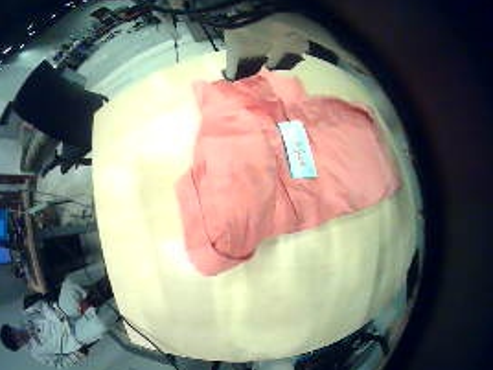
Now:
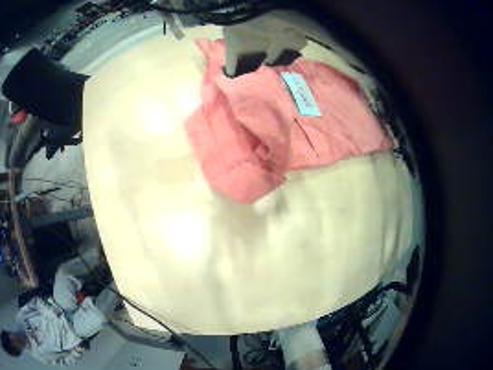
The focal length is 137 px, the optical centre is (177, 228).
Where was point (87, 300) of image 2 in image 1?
[90, 310]
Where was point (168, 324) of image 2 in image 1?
[158, 345]
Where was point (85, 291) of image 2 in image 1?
[89, 300]
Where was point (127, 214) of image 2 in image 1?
[128, 254]
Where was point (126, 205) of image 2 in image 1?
[126, 247]
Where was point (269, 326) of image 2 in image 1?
[244, 359]
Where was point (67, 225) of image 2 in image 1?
[76, 238]
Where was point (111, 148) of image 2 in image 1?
[115, 194]
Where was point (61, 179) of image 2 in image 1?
[75, 192]
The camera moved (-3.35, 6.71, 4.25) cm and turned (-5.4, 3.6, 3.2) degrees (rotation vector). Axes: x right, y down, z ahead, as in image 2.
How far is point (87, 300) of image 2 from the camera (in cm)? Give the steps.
Match in image 1: (90, 310)
Lens distortion: too large to triangulate
Depth ≈ 78.1 cm
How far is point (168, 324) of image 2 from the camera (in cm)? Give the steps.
Match in image 1: (158, 345)
Lens distortion: too large to triangulate
Depth ≈ 29.0 cm
